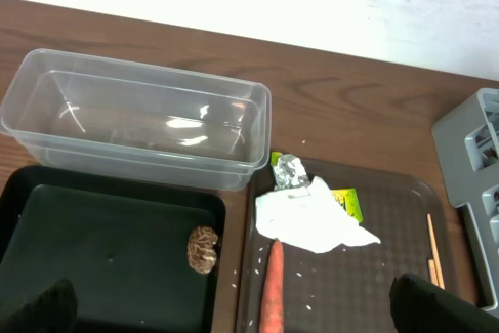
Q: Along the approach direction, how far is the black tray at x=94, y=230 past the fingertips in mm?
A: around 282 mm
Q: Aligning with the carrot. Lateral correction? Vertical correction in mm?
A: right: 45 mm, down: 237 mm
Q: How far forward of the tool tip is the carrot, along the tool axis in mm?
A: around 225 mm
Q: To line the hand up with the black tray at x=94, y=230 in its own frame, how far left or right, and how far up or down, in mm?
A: left: 181 mm, down: 181 mm
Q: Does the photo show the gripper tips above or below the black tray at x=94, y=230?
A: below
